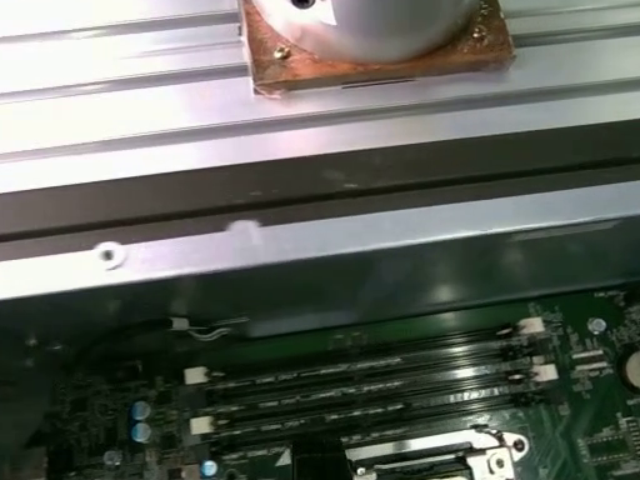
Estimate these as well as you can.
**Question:** Distance, pixel (590, 236) to pixel (386, 290)? (in m)
**Answer:** approx. 0.066 m

**Question:** Distance, pixel (224, 385) to pixel (420, 453)? (in m)
**Answer:** approx. 0.090 m

**Question:** Distance, pixel (589, 346) to pixel (191, 436)? (in m)
**Answer:** approx. 0.188 m

**Question:** which one is more distant pixel (420, 453) or pixel (590, 236)
**Answer:** pixel (420, 453)

**Question:** Check whether pixel (599, 141) lies at a greater depth than pixel (589, 346). Write 1 for yes and 0 for no.
**Answer:** 0

